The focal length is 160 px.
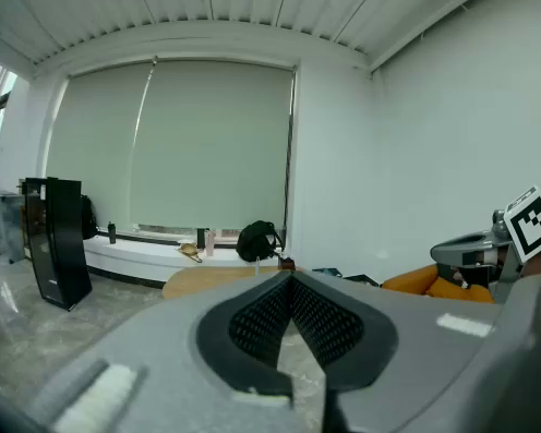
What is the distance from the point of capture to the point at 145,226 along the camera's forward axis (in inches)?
68.70

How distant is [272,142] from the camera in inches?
64.75

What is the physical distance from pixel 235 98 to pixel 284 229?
1.542m

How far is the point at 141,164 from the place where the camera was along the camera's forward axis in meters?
1.492

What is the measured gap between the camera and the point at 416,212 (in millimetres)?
1220

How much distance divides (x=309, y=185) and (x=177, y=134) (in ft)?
4.827

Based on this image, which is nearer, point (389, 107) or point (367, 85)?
point (389, 107)

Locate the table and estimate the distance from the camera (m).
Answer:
[211,277], 1.104 m

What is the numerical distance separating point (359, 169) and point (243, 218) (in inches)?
53.57

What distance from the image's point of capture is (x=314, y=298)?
0.294 ft

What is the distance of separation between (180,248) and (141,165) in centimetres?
97.3

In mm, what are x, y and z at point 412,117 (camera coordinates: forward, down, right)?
(1103, -952, 1408)

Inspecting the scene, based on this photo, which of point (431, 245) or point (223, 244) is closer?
point (431, 245)

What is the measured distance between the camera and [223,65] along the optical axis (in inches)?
55.41

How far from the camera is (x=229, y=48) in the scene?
1.264 metres

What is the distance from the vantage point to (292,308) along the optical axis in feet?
0.358

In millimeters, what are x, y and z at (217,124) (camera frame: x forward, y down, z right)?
(1534, -938, -572)
